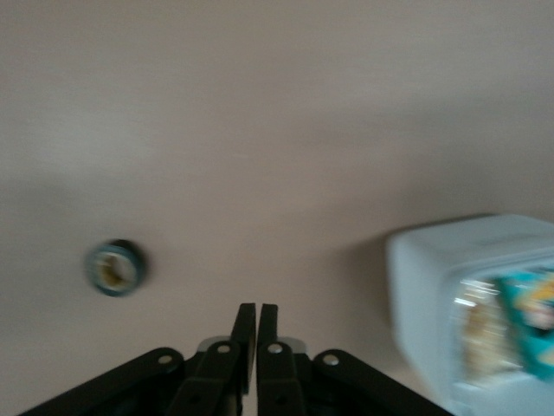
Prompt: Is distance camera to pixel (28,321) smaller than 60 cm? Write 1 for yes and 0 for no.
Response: 1

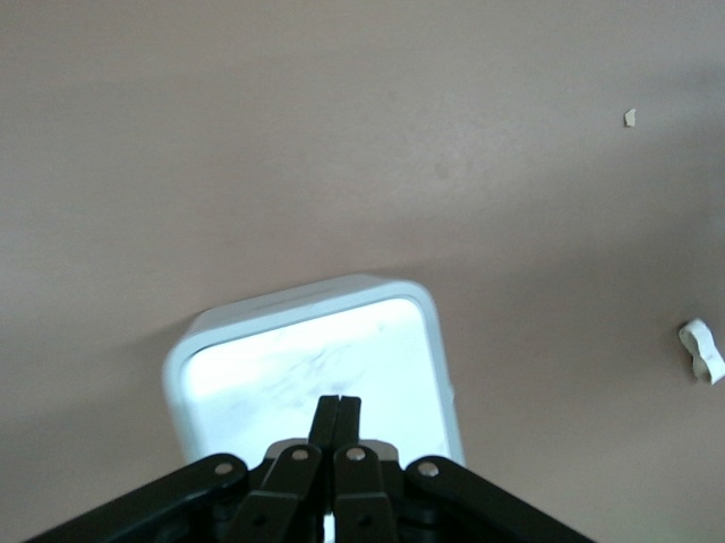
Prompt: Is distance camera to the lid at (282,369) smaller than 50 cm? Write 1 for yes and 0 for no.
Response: 1

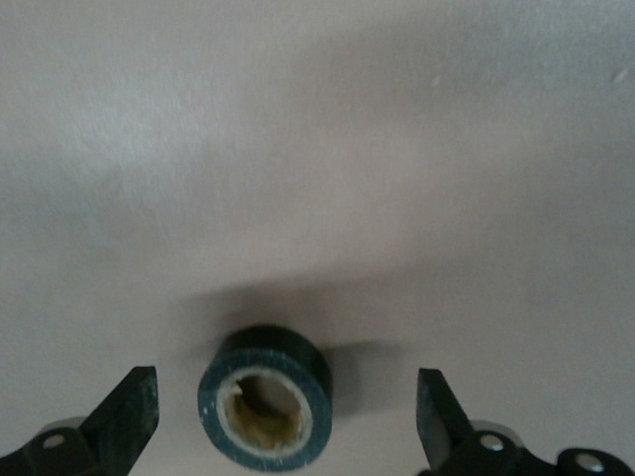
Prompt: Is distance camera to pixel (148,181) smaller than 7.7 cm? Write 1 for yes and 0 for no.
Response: 0

